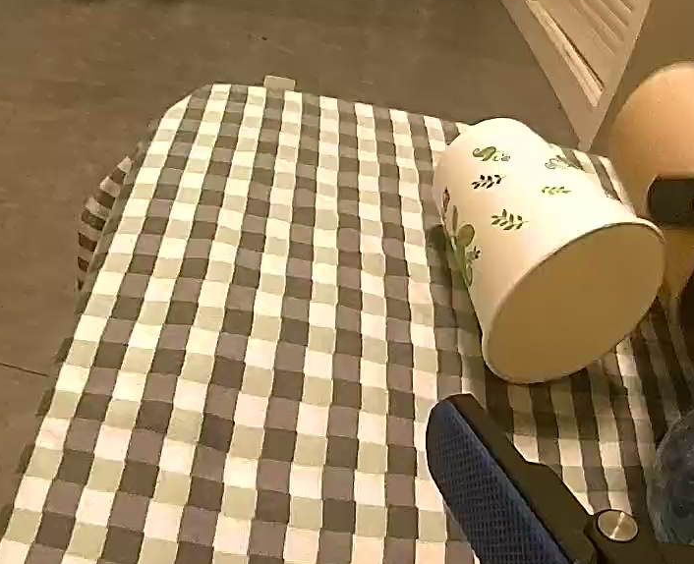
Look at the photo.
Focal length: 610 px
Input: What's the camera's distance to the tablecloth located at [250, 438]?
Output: 17.2 centimeters
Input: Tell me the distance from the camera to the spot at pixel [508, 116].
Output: 143.3 centimeters
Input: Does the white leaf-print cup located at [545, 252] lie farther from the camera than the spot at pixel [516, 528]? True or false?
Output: True
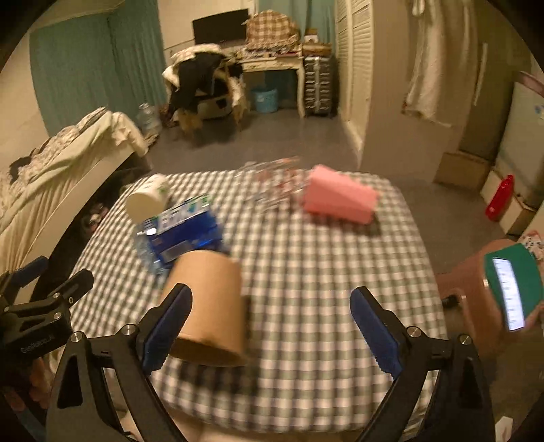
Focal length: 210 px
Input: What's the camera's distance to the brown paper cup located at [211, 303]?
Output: 15.1 centimeters
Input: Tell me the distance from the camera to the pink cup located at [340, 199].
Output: 26.6 centimeters
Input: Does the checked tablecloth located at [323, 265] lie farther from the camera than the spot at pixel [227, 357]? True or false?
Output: True
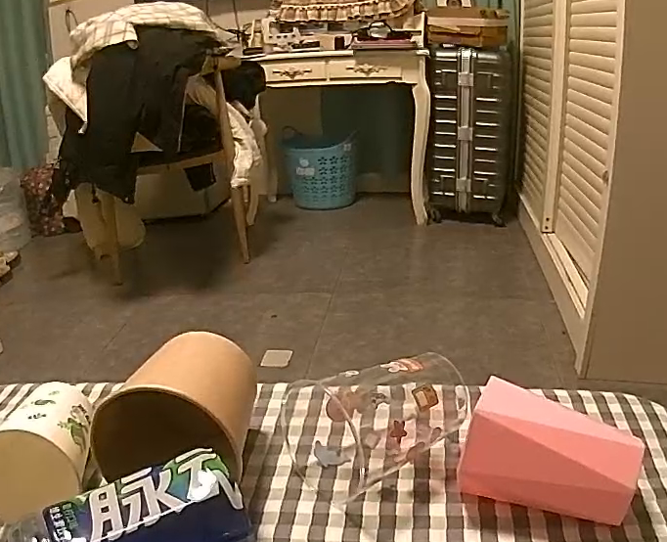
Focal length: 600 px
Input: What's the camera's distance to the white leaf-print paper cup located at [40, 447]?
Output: 29.8 centimeters
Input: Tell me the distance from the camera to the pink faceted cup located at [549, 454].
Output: 28.8 centimeters
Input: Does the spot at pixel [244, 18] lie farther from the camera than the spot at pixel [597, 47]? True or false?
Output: True
